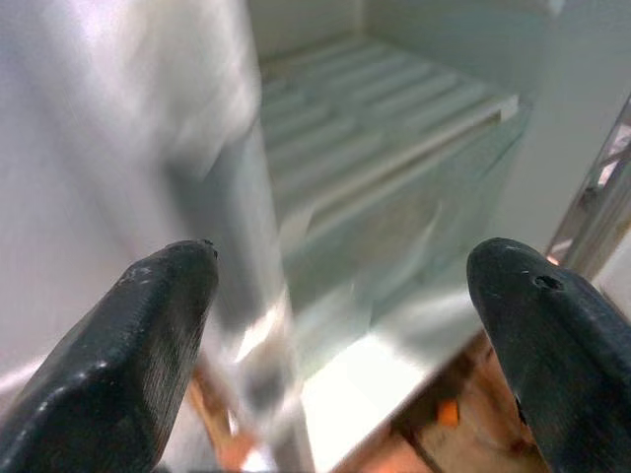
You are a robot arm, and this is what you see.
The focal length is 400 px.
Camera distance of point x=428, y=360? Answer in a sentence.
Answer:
From the viewpoint of this photo, point x=428, y=360 is 450 millimeters away.
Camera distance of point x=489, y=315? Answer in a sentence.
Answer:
From the viewpoint of this photo, point x=489, y=315 is 88 millimeters away.
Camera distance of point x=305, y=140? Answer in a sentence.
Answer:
From the viewpoint of this photo, point x=305, y=140 is 325 millimeters away.
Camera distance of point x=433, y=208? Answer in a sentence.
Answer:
From the viewpoint of this photo, point x=433, y=208 is 429 millimeters away.
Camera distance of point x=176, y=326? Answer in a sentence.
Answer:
From the viewpoint of this photo, point x=176, y=326 is 74 millimeters away.
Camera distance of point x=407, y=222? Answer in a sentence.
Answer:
From the viewpoint of this photo, point x=407, y=222 is 407 millimeters away.
